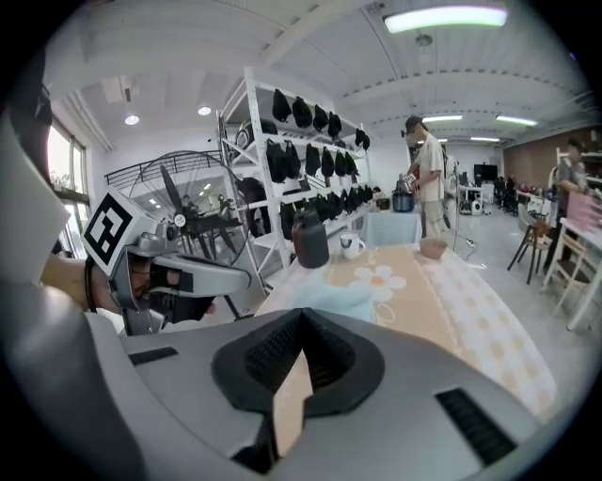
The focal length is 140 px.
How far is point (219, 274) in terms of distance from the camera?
121 mm

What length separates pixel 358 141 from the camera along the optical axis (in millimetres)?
1752

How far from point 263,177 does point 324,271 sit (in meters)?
0.672

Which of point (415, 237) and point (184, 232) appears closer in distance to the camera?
point (184, 232)

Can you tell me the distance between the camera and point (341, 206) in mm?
1350

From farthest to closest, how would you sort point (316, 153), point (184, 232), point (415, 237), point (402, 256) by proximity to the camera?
point (415, 237) → point (316, 153) → point (184, 232) → point (402, 256)

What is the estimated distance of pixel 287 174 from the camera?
0.915 metres

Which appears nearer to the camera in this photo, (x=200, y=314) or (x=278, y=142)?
(x=200, y=314)

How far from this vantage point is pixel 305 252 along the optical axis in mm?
535

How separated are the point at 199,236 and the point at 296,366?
2.898 ft

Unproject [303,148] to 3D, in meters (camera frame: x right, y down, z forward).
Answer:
(-0.003, -0.773, 1.109)

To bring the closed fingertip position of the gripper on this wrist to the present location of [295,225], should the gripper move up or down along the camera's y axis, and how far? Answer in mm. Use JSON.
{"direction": "up", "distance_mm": 93}

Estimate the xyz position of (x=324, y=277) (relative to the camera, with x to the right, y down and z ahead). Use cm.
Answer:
(7.7, 14.4, 49.6)

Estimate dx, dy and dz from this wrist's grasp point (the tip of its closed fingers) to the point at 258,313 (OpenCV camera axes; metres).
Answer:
(-0.128, 0.172, 0.275)

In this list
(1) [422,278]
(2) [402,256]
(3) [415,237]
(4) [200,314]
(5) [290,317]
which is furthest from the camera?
(3) [415,237]

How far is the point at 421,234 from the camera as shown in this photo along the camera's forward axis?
1.353 m

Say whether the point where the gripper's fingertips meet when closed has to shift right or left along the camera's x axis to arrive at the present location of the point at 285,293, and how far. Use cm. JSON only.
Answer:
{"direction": "left", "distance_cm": 5.3}

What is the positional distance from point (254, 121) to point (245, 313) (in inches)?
68.16

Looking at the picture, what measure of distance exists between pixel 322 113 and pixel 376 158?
472.0cm

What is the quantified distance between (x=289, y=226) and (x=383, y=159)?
547.0cm

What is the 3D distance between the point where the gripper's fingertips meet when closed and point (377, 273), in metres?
0.435

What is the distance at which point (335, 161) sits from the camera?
1.378 metres

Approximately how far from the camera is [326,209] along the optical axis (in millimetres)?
1181

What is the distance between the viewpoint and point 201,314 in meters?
0.125

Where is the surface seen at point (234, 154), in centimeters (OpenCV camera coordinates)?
(-61.3, -74.2, 107.9)

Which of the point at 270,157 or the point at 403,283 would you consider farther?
the point at 270,157

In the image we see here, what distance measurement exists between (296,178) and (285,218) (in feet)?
1.167
